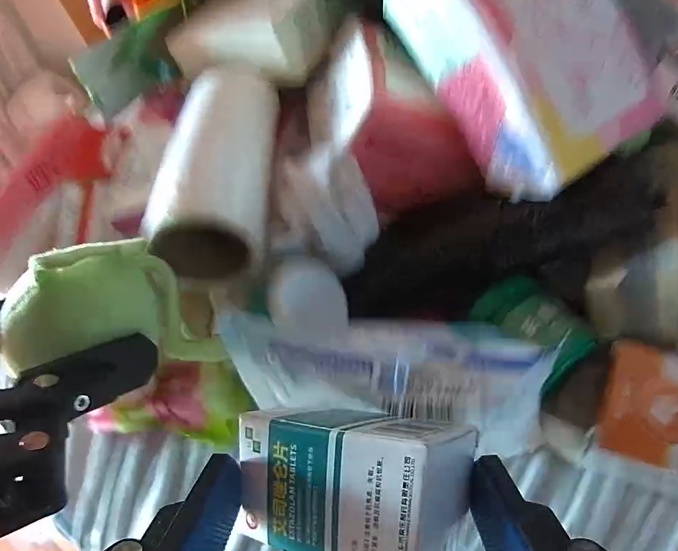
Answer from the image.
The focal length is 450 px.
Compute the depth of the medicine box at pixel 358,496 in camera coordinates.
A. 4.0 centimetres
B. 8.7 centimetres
B. 8.7 centimetres
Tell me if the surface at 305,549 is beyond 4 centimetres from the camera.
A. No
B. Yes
B. Yes
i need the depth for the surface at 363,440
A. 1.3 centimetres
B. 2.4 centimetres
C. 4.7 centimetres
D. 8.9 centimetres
D. 8.9 centimetres
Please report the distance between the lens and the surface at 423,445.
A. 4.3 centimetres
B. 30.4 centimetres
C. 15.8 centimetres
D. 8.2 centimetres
D. 8.2 centimetres
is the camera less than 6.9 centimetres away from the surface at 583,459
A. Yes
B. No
B. No
